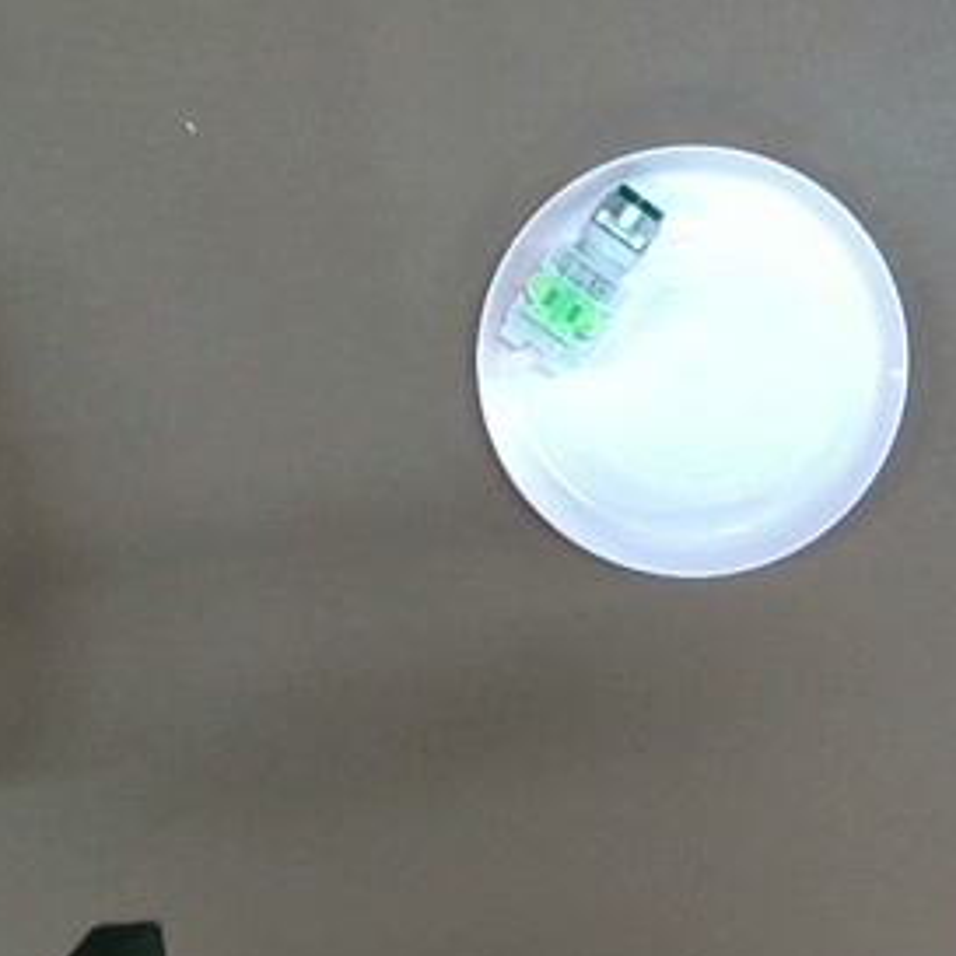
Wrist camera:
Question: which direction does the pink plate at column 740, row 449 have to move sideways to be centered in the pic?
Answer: left

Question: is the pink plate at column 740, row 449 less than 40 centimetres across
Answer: yep

